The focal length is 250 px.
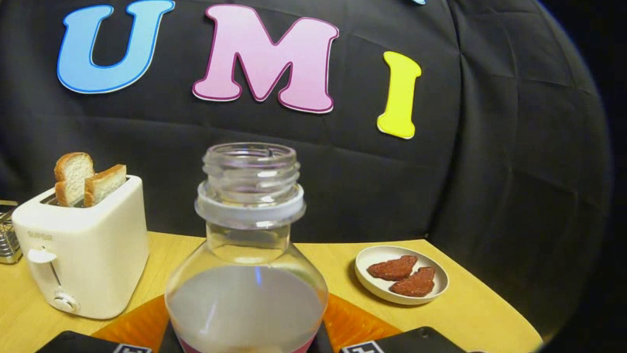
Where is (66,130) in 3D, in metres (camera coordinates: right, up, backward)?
(-0.545, 0.133, -0.362)

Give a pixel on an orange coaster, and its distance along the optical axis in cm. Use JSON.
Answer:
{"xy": [359, 324], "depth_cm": 9.4}

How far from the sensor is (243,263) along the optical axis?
7.7 centimetres

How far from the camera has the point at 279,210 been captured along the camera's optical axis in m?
0.073

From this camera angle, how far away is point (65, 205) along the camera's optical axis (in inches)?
7.51

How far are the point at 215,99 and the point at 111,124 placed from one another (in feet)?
0.818

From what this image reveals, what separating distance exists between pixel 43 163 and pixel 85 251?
1.553 feet

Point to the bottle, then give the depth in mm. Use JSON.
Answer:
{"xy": [246, 282], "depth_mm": 75}

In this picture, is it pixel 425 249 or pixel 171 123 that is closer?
pixel 171 123

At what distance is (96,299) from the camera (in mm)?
163

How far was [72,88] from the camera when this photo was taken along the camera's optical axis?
0.348m

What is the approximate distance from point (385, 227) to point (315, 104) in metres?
0.493

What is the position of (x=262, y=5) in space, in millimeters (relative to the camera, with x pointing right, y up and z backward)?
(-91, 510, -503)

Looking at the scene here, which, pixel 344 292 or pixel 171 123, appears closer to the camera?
pixel 344 292

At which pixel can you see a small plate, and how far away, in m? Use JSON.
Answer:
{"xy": [402, 275], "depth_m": 0.415}

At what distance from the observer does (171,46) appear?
0.440 m

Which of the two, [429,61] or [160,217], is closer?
[160,217]

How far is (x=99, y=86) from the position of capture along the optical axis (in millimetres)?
384

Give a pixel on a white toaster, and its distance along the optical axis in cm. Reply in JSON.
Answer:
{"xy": [88, 254], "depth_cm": 15.5}

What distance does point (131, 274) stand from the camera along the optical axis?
0.818ft

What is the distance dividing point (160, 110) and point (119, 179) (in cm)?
26.2
